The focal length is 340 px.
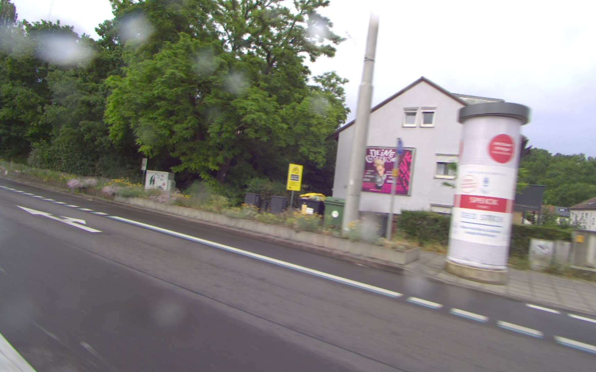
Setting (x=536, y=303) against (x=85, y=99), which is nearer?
(x=536, y=303)

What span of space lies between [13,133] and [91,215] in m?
26.5

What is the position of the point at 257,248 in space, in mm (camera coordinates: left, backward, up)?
(1061, -9006, -1599)

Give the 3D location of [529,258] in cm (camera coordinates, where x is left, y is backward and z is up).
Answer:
(-762, -1104, -232)

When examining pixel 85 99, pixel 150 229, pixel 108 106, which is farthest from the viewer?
pixel 85 99

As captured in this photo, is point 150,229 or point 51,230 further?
point 150,229

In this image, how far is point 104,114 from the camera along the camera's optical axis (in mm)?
22260

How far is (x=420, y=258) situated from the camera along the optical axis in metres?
10.1

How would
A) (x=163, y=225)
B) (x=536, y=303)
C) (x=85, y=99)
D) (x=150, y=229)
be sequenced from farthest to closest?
(x=85, y=99) → (x=163, y=225) → (x=150, y=229) → (x=536, y=303)

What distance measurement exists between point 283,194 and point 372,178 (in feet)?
18.1

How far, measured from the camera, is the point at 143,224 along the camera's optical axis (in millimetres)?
10879

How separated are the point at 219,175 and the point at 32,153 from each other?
18.7 metres

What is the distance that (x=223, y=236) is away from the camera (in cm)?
1049

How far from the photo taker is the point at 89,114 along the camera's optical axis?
23.5 metres

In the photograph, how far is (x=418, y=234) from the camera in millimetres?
12948

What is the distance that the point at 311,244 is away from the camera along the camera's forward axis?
33.6ft

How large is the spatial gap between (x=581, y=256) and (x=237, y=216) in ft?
36.0

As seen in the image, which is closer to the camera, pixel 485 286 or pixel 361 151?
pixel 485 286

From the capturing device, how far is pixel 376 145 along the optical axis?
67.9ft

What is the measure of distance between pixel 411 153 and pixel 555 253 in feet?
33.0

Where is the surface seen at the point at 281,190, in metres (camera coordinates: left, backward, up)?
(0.93, -19.42, -0.27)

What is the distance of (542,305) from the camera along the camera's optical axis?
689cm

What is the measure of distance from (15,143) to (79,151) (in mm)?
9433
